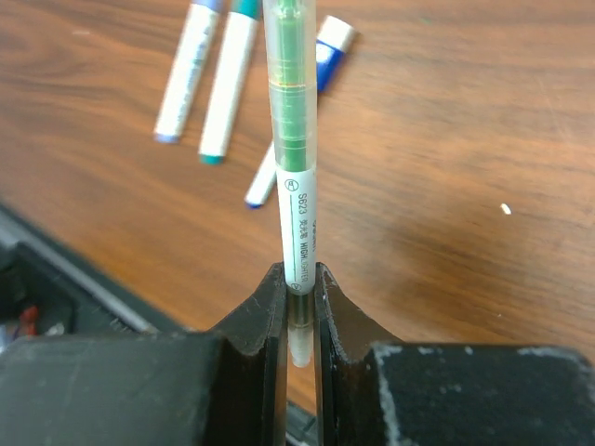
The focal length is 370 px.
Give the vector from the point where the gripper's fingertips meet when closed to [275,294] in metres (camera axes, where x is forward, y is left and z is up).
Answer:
(-0.041, 0.007, -0.001)

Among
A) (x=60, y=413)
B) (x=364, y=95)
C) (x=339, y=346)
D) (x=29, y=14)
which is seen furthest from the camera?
(x=29, y=14)

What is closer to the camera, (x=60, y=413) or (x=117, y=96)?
(x=60, y=413)

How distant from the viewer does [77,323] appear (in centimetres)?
35.2

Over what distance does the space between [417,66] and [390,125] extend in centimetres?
3.1

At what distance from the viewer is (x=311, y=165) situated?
95 millimetres

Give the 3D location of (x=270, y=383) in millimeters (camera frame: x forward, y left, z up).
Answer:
(74, 7, -31)

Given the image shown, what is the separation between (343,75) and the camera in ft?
0.654

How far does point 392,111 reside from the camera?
0.189 meters

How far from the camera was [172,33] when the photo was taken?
25.8 cm

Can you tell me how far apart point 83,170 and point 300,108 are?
1.042 feet

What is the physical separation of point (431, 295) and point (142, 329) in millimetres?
244

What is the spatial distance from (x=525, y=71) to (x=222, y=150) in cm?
17.4

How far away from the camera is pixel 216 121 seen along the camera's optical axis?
0.236 m

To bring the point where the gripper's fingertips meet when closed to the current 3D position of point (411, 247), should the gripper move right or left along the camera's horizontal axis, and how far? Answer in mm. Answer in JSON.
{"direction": "right", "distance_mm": 57}

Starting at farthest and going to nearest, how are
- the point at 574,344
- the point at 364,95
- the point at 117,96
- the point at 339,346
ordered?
the point at 117,96 > the point at 364,95 > the point at 574,344 > the point at 339,346

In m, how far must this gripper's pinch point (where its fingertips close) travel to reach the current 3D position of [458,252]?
0.084

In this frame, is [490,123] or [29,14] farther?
[29,14]

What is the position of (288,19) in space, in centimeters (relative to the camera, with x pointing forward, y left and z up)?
(7.3, 0.3, 4.2)

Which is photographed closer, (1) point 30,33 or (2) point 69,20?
(2) point 69,20

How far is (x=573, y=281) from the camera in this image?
0.520 ft

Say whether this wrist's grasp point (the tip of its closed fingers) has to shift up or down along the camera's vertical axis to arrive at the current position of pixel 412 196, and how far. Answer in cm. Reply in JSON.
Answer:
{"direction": "up", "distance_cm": 3.5}

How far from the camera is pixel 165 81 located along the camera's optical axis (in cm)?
26.7

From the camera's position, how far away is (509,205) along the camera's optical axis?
167mm

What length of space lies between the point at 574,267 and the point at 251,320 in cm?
14.8

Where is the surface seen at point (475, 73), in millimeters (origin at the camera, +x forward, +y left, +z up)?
(168, -79, 72)
